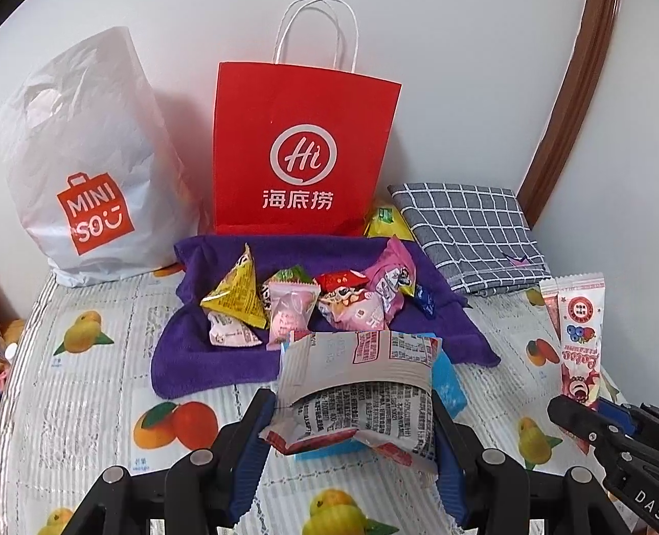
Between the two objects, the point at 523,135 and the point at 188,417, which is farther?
the point at 523,135

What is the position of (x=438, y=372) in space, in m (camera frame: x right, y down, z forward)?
(0.097, 0.092, 0.256)

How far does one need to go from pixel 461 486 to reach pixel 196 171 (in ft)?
1.66

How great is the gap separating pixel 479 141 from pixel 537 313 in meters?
0.36

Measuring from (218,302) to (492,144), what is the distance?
0.60m

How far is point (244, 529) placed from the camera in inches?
6.65

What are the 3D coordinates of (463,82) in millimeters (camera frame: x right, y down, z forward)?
(233, -349, 466)

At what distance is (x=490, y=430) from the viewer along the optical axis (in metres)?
0.27

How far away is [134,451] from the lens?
0.648 ft

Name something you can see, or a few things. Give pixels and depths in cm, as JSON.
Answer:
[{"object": "purple towel", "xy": [188, 360], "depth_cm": 25.2}, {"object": "red paper bag", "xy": [301, 150], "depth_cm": 37.5}, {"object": "white snack packet", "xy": [357, 396], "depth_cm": 9.9}]

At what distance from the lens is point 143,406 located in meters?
0.23

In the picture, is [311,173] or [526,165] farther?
[526,165]

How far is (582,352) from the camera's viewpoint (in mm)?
124

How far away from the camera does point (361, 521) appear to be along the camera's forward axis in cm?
18.7

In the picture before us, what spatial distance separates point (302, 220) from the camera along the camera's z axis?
440mm

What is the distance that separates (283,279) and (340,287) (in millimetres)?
66

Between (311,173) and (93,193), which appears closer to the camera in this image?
(93,193)

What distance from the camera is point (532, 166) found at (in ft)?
2.03
